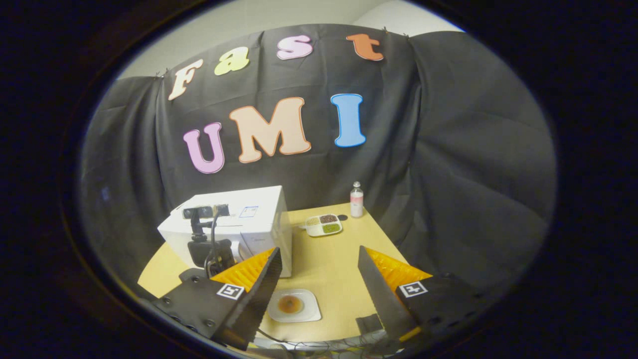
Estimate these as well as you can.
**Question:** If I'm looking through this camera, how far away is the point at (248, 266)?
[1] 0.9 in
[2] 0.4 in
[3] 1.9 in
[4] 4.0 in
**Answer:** 4

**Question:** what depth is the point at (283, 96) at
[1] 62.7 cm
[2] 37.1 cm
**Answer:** 1

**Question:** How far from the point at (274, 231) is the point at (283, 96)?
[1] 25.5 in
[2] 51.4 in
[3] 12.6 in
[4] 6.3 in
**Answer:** 1

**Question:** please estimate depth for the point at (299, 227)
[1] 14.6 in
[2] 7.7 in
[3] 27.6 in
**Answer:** 3

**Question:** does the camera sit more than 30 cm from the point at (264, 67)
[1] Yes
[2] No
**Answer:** 1

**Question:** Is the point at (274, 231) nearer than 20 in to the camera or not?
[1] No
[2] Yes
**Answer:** 2

